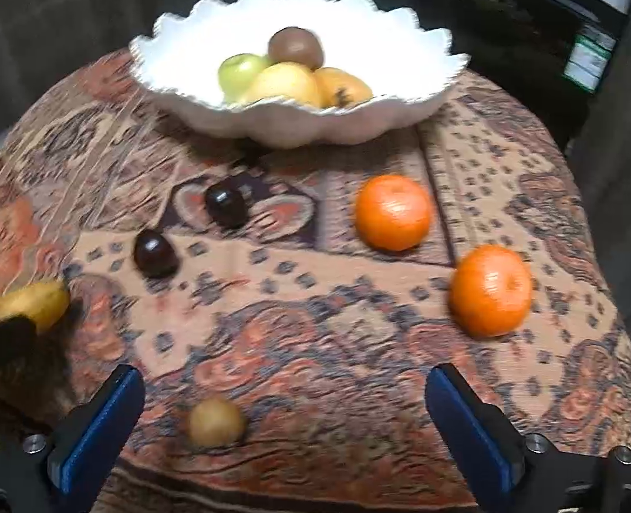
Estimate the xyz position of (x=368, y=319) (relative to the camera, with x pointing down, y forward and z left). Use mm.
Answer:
(33, 188, -28)

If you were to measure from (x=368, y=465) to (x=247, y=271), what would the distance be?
0.394ft

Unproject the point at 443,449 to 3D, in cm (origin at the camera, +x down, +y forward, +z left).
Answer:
(9.0, 14.7, -6.2)

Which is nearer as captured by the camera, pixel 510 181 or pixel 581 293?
pixel 581 293

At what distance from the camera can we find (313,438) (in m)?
0.15

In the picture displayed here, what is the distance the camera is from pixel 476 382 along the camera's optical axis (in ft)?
0.55

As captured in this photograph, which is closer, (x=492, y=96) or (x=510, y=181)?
(x=510, y=181)

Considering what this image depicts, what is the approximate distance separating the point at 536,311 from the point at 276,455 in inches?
6.72

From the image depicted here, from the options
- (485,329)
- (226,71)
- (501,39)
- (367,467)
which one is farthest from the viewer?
(501,39)

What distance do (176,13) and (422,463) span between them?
694 mm

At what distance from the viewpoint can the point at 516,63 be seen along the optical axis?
1.253 feet

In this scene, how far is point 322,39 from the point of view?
35.8 cm

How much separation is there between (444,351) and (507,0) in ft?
1.45

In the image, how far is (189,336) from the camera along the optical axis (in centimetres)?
17.3

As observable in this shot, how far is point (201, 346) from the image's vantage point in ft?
0.56

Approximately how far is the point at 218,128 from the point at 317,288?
12.3cm

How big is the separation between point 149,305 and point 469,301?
16.7 centimetres

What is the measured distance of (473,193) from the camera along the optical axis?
25.2 centimetres

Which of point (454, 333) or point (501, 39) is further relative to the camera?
point (501, 39)

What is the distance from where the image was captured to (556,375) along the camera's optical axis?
0.17 metres

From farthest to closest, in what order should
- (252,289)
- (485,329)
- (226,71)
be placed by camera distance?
(226,71) → (252,289) → (485,329)

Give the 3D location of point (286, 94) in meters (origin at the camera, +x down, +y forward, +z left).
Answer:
(-0.109, 0.225, 0.018)

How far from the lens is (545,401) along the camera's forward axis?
0.16 metres
